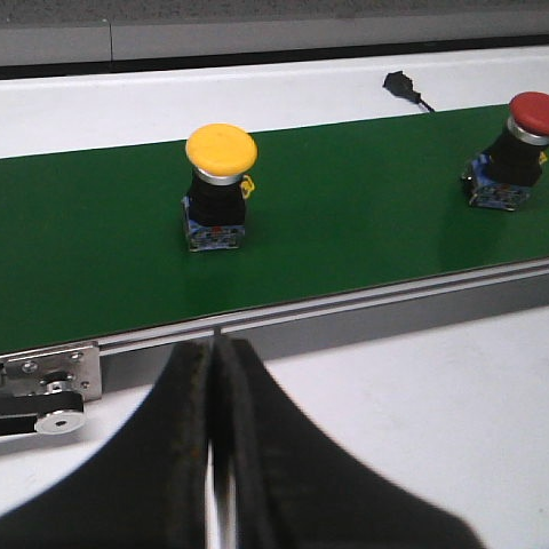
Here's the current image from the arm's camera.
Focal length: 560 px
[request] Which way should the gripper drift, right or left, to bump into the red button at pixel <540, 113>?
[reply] right
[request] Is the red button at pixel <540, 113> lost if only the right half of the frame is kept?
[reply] no
